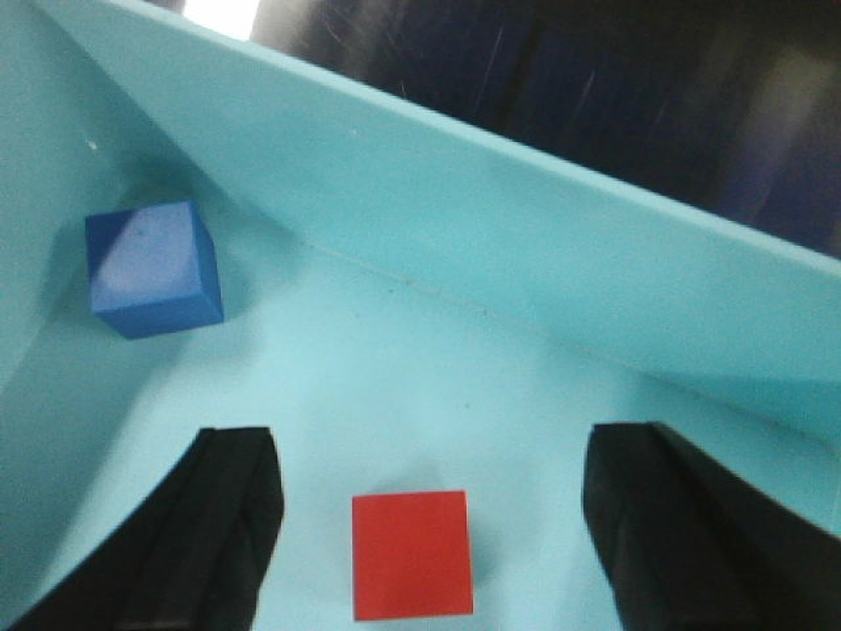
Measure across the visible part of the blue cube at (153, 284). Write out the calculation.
Actual size ≈ 4.7 cm
Edge pixels: (141, 207), (161, 333)
Size in pixels = √((161 - 141)² + (333 - 207)²) = 128 px
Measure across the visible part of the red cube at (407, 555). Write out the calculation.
Actual size ≈ 3.6 cm
Edge pixels: (353, 558), (470, 552)
Size in pixels = √((470 - 353)² + (558 - 552)²) = 117 px
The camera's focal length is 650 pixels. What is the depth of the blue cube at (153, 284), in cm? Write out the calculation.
Distance from the camera = focal length · actual size / size in pixels = 650 · 4.7 / 128 = 23.9 cm
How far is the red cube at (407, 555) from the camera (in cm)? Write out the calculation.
Distance from the camera = focal length · actual size / size in pixels = 650 · 3.6 / 117 = 20.0 cm
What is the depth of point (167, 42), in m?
0.18
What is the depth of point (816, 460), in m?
0.26
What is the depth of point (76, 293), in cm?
24.7
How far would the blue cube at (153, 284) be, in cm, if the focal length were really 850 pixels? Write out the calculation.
Distance from the camera = focal length · actual size / size in pixels = 850 · 4.7 / 128 = 31.2 cm
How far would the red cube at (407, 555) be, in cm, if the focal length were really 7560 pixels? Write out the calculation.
Distance from the camera = focal length · actual size / size in pixels = 7560 · 3.6 / 117 = 232.6 cm
